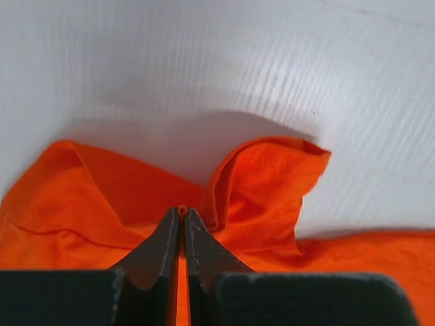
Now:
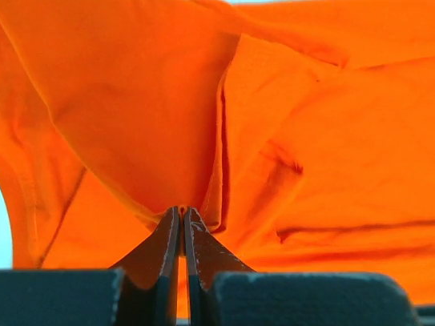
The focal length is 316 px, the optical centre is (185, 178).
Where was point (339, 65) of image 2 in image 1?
hidden
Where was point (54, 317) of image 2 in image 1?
on the gripper
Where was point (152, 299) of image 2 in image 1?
on the gripper
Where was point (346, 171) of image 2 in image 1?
out of view
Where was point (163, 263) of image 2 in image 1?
on the gripper
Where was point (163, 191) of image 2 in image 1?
out of view
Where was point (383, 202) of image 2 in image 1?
out of view
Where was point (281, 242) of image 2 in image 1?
out of view
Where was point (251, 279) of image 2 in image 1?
on the gripper
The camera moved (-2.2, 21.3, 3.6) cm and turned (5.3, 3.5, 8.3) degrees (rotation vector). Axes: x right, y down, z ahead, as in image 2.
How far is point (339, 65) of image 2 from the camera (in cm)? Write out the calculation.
Match in image 1: hidden, so can't triangulate
Depth ≈ 22.4 cm
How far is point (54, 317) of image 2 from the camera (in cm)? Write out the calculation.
Match in image 1: it moves with the camera, so can't triangulate
Depth ≈ 3.1 cm
